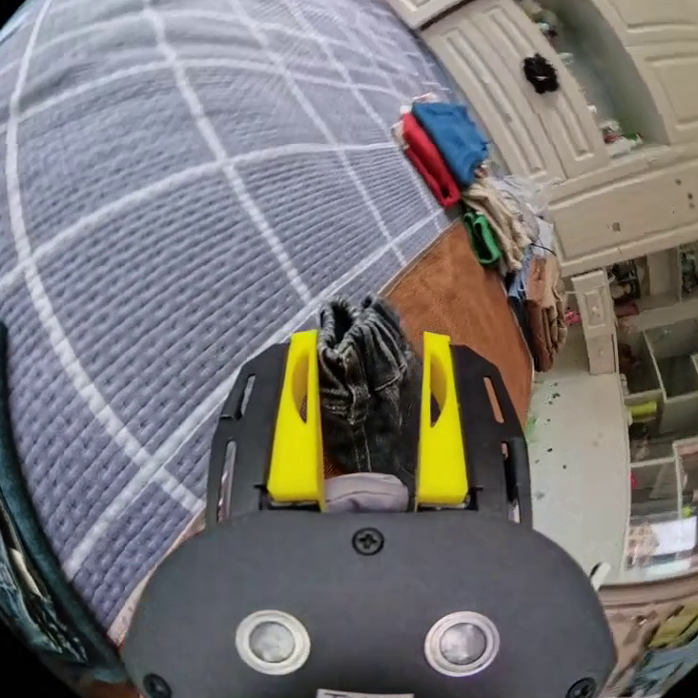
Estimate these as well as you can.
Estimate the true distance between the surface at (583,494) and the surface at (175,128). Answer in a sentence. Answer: The straight-line distance between the surface at (583,494) and the surface at (175,128) is 269.7 cm.
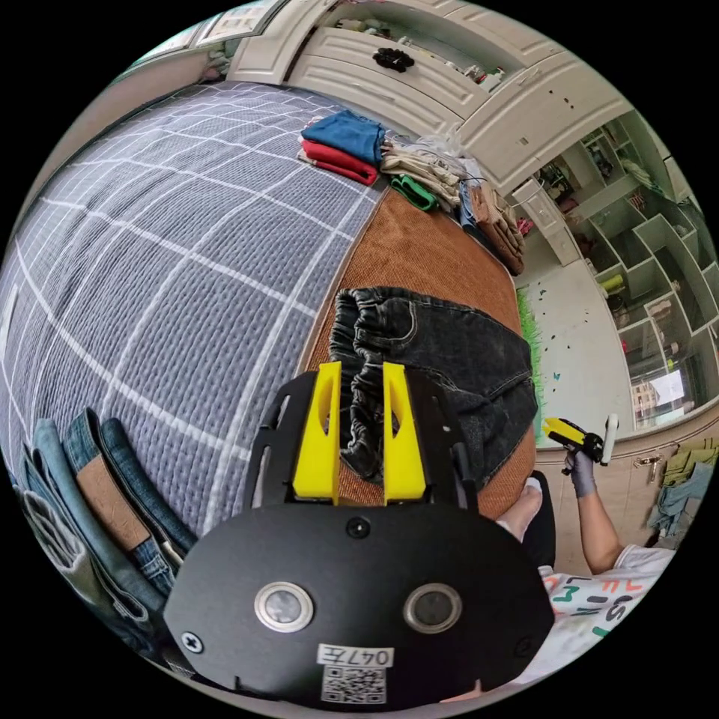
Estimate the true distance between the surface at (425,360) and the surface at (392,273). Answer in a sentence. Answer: The straight-line distance between the surface at (425,360) and the surface at (392,273) is 25.5 cm.
